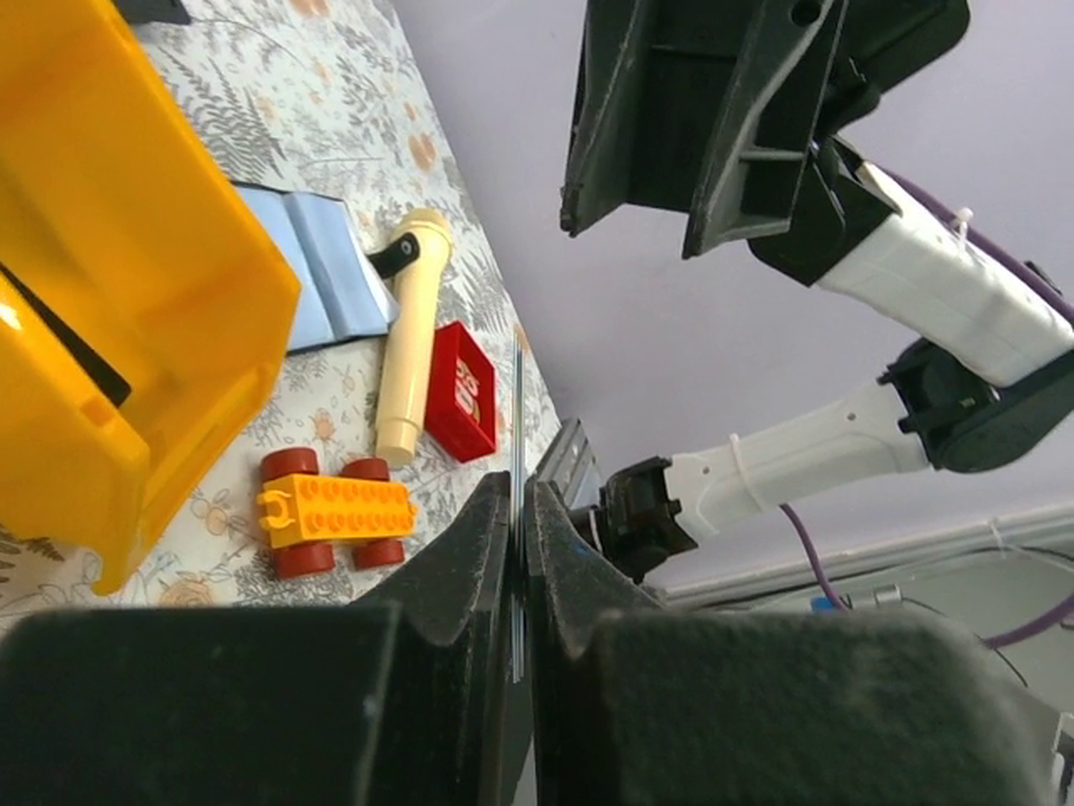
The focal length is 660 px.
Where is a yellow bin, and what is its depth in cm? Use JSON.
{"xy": [146, 293], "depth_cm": 27.1}
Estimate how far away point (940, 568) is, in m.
0.817
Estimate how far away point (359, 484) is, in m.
0.355
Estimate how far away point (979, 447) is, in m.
0.451
